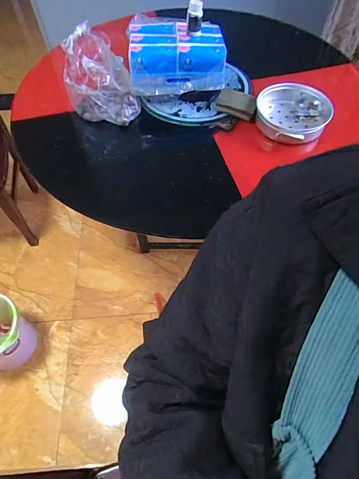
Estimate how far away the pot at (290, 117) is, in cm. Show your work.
Endpoints: (256, 113), (333, 113)
Physical size ≈ 22.9 cm
Size in the image = 333 − 256 = 77 px
Focal length ≈ 320 px
Distance = focal length × physical size / size in the image = 320 × 22.9 / 77 = 95.2 cm
